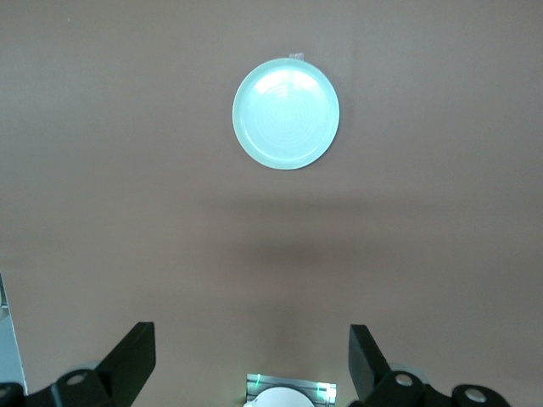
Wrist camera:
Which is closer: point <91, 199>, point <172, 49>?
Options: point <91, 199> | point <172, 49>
point <172, 49>
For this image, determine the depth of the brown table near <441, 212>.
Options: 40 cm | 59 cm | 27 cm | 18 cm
59 cm
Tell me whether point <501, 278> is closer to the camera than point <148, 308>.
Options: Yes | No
Yes
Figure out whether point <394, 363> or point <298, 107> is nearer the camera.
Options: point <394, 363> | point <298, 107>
point <298, 107>
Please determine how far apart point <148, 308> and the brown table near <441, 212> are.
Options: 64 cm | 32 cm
64 cm
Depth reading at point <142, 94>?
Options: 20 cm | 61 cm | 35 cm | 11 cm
61 cm
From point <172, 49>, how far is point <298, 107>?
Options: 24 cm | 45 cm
24 cm
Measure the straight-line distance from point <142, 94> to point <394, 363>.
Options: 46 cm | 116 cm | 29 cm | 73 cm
73 cm
